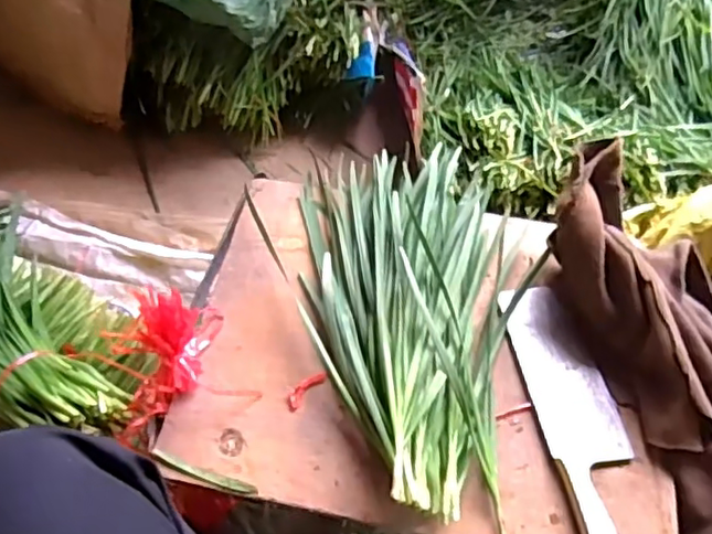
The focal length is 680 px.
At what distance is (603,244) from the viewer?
632 mm

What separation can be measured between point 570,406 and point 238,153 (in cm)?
71.1

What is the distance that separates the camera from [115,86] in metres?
1.05

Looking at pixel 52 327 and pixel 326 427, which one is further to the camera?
pixel 52 327

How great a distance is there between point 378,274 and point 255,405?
0.18m

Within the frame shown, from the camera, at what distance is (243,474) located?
0.60 metres

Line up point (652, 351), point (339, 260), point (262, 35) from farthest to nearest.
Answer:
point (262, 35), point (339, 260), point (652, 351)

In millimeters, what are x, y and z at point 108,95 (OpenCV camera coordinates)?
(-396, -275, 1063)

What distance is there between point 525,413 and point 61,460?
40.9 centimetres

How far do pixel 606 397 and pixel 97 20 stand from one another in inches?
33.63

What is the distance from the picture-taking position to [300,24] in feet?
3.57

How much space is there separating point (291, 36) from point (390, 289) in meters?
0.60

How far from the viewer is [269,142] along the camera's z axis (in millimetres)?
1132

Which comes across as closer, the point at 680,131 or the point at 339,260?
the point at 339,260

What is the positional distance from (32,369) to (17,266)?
0.23 meters

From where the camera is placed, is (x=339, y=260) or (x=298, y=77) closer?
(x=339, y=260)

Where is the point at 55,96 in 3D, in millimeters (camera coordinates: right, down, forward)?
(-504, -286, 1107)

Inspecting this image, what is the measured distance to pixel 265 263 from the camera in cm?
72.0

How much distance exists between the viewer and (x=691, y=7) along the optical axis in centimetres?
115.4

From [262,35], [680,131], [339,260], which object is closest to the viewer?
[339,260]

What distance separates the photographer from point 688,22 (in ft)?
3.76

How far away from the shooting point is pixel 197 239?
1029 millimetres

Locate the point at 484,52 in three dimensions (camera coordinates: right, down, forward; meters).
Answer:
(0.228, -0.386, 1.237)
